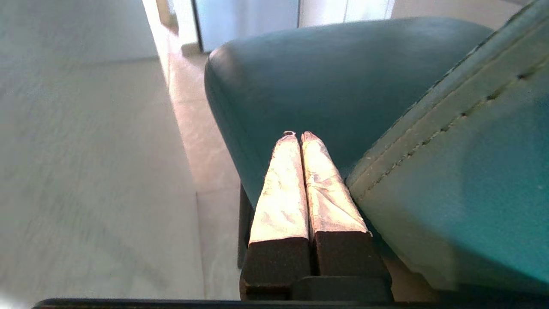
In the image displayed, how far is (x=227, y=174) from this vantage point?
1052mm

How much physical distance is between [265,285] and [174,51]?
185.7 centimetres

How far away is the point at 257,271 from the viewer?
7.3 cm

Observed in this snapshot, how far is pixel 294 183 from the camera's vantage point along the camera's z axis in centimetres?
10.5

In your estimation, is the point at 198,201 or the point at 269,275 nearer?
the point at 269,275

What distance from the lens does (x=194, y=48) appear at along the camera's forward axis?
171.5 cm

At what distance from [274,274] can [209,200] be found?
36.43 inches

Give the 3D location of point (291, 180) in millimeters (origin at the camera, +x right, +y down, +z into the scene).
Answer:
(6, 8, 106)

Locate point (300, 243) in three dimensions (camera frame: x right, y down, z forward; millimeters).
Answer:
(7, 25, 80)

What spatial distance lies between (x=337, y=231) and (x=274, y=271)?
0.074ft

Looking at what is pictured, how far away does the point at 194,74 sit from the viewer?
1.562m

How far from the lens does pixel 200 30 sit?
164.5 cm

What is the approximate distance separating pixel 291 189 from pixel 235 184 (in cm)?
92.3

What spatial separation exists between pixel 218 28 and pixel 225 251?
136.8 cm

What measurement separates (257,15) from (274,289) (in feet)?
6.094

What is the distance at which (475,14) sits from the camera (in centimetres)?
132.0

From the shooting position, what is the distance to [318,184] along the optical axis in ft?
0.335

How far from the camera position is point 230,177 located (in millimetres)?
1044

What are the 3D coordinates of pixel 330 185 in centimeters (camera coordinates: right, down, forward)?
(2.0, 1.0, 10.1)
